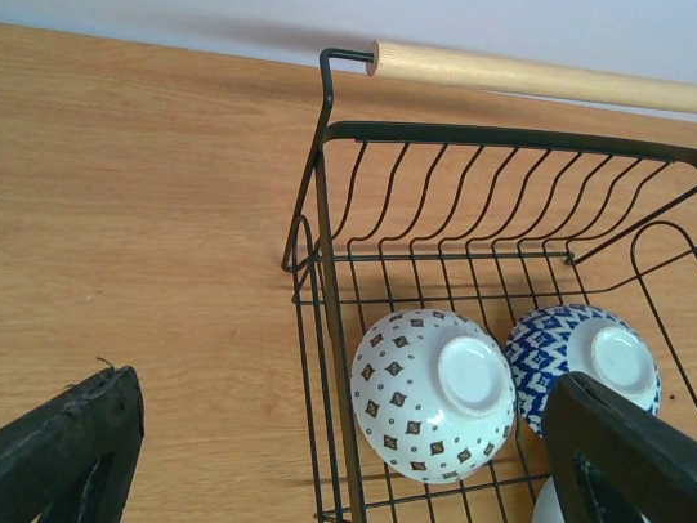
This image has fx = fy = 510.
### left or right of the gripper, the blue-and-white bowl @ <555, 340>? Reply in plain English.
Horizontally, the blue-and-white bowl @ <555, 340> is offset from the gripper to the right.

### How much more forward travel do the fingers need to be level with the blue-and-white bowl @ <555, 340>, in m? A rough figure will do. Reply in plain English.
The approach depth from the fingertips to the blue-and-white bowl @ <555, 340> is about 0.22 meters.

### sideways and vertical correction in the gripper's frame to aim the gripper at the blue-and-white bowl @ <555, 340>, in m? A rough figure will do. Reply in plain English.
The sideways and vertical offset from the gripper's axis to the blue-and-white bowl @ <555, 340> is 0.15 meters to the right and 0.16 meters down.

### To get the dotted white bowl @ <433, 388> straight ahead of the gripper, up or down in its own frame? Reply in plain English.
In the gripper's frame, the vertical direction toward the dotted white bowl @ <433, 388> is down.

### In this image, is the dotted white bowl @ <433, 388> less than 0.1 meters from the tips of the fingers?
No.

